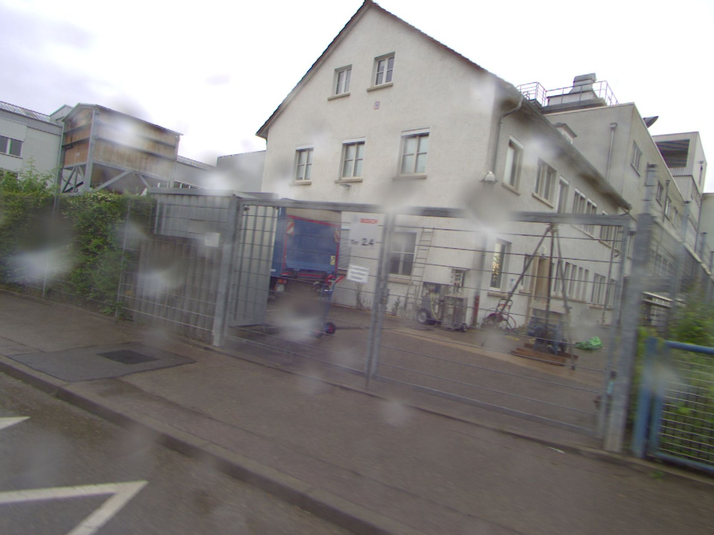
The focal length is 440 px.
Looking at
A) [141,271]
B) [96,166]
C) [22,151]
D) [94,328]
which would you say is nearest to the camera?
[94,328]

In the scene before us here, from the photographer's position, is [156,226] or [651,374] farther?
[156,226]

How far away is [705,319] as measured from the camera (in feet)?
18.7

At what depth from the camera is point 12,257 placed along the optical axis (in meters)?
9.83

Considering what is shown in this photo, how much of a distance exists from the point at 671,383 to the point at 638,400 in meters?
0.46

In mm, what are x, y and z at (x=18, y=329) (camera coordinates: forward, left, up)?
(6650, 5043, -891)

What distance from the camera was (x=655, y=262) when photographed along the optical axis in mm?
4316

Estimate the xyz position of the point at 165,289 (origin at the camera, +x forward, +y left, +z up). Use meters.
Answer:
(7.41, 3.19, -0.35)

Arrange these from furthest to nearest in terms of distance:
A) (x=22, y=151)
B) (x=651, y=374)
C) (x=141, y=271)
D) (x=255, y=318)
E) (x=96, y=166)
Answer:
(x=22, y=151) > (x=96, y=166) > (x=141, y=271) > (x=255, y=318) > (x=651, y=374)

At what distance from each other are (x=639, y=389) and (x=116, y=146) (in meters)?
13.7

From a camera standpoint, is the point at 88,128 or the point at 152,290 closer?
the point at 152,290

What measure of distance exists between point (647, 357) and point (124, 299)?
307 inches

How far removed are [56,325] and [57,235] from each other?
2928mm

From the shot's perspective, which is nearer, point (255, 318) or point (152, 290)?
point (255, 318)

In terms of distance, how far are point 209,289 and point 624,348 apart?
5.60 meters

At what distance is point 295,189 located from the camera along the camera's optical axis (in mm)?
18579

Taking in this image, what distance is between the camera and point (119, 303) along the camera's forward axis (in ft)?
25.7

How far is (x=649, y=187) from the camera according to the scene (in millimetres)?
4002

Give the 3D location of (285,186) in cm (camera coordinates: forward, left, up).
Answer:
(1908, 307, 333)

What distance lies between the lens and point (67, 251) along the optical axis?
888cm

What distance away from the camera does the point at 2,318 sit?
7.39 m

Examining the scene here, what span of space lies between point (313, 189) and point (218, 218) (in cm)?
1102

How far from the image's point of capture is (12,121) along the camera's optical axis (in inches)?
1788
